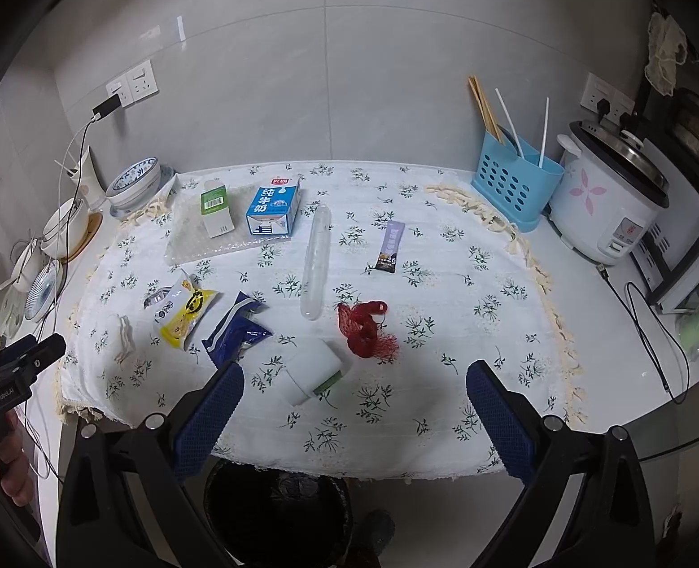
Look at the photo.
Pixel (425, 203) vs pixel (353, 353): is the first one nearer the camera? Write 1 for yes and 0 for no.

0

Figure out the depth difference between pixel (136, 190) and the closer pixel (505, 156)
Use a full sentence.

Subtracting the depth of pixel (505, 156) from that of pixel (136, 190) gives 5.8 cm.

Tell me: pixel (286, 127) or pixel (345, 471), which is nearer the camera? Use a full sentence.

Looking at pixel (286, 127) and pixel (345, 471), the camera sits closer to pixel (345, 471).

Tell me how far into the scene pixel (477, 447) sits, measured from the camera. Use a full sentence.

The depth of pixel (477, 447) is 23.6 cm.

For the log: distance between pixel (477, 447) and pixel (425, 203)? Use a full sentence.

Pixel (425, 203) lies at a distance from pixel (477, 447) of about 39.2 cm.

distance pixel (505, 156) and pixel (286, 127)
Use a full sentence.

The 3D distance between pixel (505, 156) and pixel (286, 127) comes to 42.3 cm.

